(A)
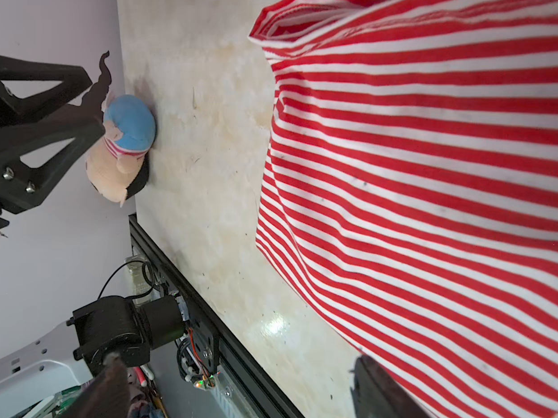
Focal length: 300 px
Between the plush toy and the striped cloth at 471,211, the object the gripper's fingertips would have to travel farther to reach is the plush toy.
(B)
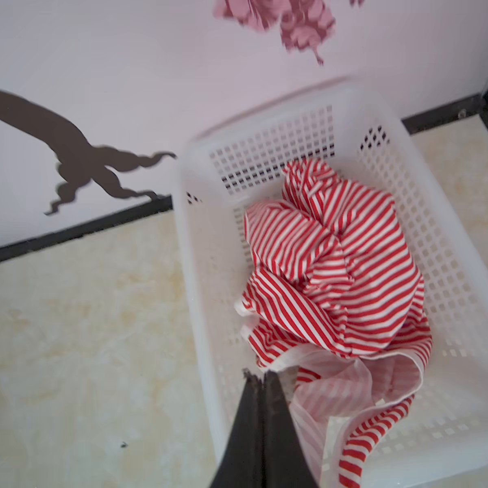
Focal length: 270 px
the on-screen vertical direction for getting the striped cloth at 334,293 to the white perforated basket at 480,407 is down
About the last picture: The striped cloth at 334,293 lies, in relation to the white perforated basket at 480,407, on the left side of it in the image.
